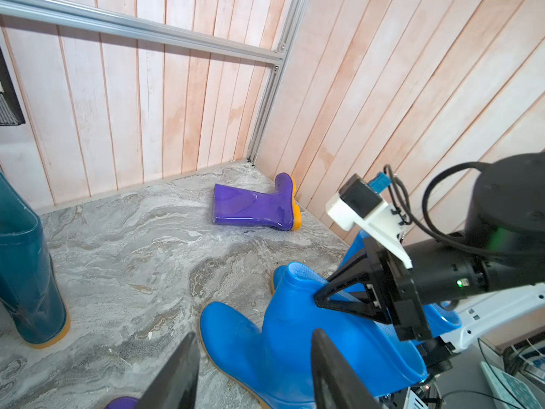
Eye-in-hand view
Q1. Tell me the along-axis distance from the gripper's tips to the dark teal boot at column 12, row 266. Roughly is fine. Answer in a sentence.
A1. Projected onto the approach axis, the distance from the fingertips to the dark teal boot at column 12, row 266 comes to 11 centimeters.

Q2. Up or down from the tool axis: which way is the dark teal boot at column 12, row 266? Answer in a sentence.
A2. In the gripper frame, the vertical direction toward the dark teal boot at column 12, row 266 is down.

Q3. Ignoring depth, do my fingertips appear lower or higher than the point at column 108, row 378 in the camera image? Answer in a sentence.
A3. The fingertips are higher in the camera image.

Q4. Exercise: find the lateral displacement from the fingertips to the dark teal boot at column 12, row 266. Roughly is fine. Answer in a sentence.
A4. In the left-right direction, the dark teal boot at column 12, row 266 is displaced from the claw by 24 centimeters to the left.

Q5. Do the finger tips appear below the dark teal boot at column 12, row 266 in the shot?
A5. Yes.

